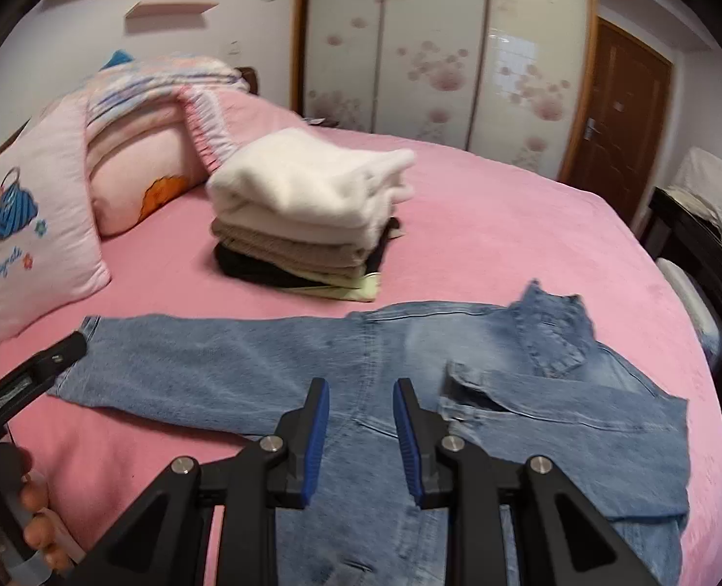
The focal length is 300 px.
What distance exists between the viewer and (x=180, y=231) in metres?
0.55

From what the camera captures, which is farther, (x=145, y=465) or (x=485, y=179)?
(x=485, y=179)

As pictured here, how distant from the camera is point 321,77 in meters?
1.83

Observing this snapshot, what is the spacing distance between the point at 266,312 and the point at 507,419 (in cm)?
32.8

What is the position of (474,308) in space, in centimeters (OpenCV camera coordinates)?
(16.1, 2.1, 40.0)

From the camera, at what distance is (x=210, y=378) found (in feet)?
0.93

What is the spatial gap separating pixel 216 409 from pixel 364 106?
220.4 cm

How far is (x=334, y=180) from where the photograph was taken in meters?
0.37

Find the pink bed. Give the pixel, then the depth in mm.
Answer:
(480, 226), 633 mm

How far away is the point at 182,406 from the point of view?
9.54 inches

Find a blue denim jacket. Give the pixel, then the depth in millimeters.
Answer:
[408,364], 325 millimeters

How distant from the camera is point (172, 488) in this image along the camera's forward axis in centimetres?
5.2

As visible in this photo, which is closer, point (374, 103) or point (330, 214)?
point (330, 214)

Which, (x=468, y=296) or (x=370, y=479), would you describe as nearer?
(x=370, y=479)

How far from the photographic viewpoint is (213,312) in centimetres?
38.3

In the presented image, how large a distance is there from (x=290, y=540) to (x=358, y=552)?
0.06m

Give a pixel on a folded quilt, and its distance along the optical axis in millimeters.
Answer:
(164, 119), 535 millimeters

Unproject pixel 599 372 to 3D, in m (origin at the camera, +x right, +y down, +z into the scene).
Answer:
(0.342, 0.108, 0.317)

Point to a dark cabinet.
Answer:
[699, 266]

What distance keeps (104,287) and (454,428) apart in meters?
0.60

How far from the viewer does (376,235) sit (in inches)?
15.22
